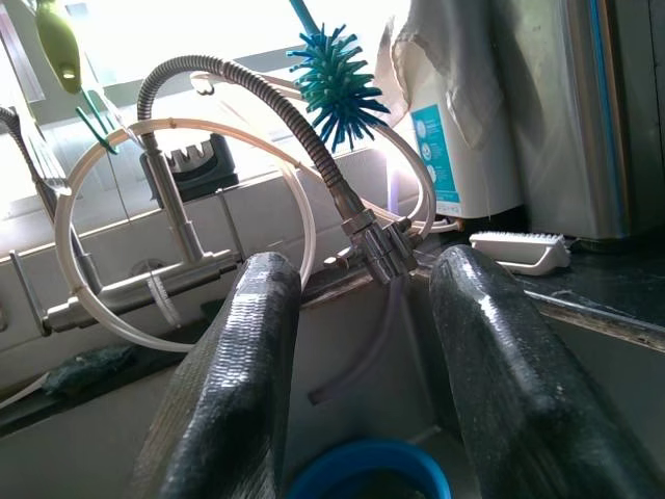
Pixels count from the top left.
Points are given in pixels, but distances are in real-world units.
How far do you reckon the spot at pixel <602, 319> is from the spot at pixel <415, 471>? Use a full sentence. Going straight from the spot at pixel <602, 319> to the spot at pixel <415, 471> covers 26 centimetres.
From where this photo was taken, how far away is the spot at pixel <278, 324>? Use a full sentence. The z-distance from the camera to the spot at pixel <278, 324> is 7 centimetres.
Depth difference? the spot at pixel <579, 35> vs. the spot at pixel <233, 358>. Use a full sentence. The depth of the spot at pixel <579, 35> exceeds that of the spot at pixel <233, 358> by 23 centimetres.
Would you say the spot at pixel <415, 471> is behind the spot at pixel <602, 319>, depth-wise, from the camera's view? (yes/no) yes
What is the distance between the camera and the spot at pixel <324, 165>? Use a full sentence. The depth at the spot at pixel <324, 165> is 28 centimetres.
